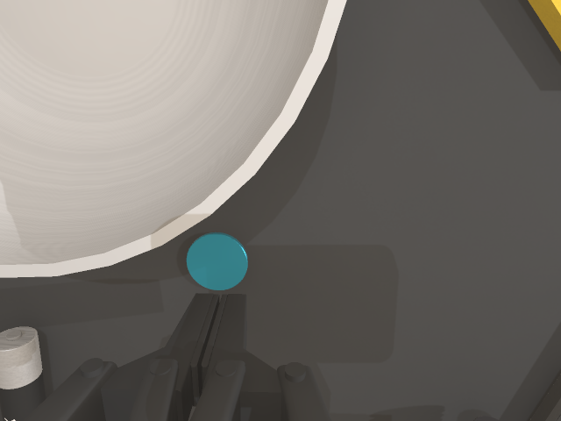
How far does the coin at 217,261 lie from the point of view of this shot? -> Depth: 0.130 m.
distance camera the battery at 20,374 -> That's 0.133 m.
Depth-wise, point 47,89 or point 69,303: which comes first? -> point 47,89
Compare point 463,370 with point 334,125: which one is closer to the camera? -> Point 334,125 is closer to the camera.
